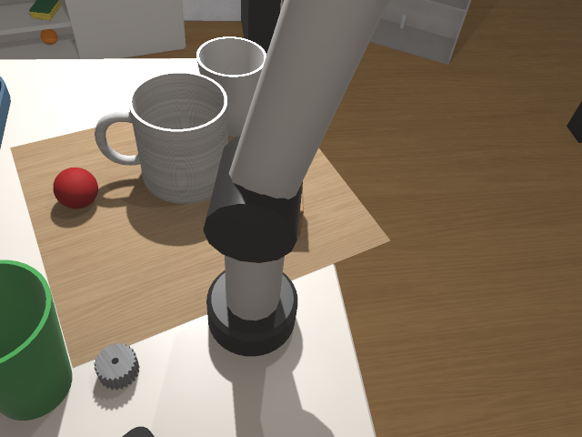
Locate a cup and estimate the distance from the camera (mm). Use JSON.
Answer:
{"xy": [234, 63], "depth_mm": 600}

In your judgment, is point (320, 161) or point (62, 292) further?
point (320, 161)

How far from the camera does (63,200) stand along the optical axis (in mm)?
501

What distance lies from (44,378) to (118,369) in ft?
0.189

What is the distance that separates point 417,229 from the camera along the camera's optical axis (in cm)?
172.9

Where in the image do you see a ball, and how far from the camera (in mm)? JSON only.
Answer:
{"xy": [75, 188], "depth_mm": 496}

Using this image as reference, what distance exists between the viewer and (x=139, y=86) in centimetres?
50.4

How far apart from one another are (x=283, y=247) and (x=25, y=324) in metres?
0.212

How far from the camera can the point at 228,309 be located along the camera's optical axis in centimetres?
42.4

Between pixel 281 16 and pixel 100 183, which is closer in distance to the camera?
pixel 281 16

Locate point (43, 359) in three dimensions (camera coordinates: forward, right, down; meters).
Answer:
(0.343, -0.158, 0.090)

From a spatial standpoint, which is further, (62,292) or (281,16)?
(62,292)

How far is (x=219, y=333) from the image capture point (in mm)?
423

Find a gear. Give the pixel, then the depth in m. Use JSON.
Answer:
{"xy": [116, 366], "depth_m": 0.405}

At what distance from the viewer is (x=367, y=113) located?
210.5 centimetres

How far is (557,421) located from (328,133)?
120.9 centimetres

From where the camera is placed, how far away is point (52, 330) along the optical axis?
1.126 ft

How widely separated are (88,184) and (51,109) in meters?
0.167

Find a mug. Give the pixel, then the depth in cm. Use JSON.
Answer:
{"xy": [174, 152], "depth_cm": 48.5}

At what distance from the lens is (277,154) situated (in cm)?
28.2

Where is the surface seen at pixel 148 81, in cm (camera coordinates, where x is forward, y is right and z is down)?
(51.2, -13.6, -13.1)
